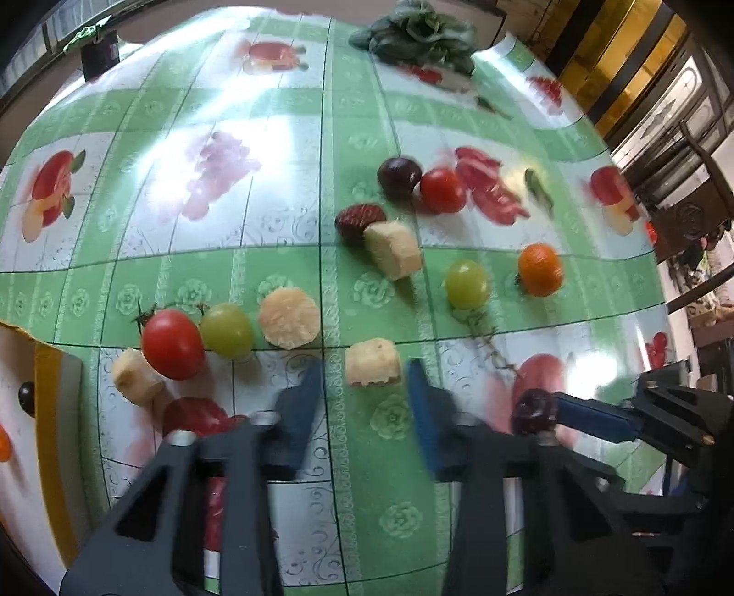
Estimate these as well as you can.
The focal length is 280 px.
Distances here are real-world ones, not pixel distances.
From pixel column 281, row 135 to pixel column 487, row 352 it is 213 mm.
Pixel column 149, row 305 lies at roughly 129 mm from the camera.
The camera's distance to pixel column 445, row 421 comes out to 82 mm.
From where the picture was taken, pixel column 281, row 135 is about 188 mm away.
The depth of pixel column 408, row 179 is 165 mm.
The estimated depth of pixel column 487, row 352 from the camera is 154 mm.
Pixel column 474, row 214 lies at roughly 190 mm from the camera.
